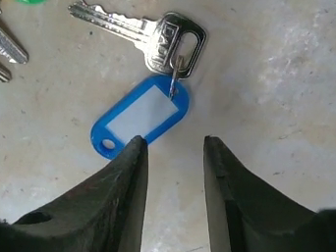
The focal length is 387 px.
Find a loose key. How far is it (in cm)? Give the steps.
Position in the image: (137, 31)
Edge pixels: (79, 0), (197, 59)
Span in pixels = sqrt((197 - 79)**2 + (59 - 0)**2) = 132 px
Real span ~ 5.0 cm
Depth = focal length * real span / span in pixels = 387 * 5.0 / 132 = 14.7 cm
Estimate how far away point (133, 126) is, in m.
0.164
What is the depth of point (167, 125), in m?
0.161
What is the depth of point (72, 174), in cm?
17.5
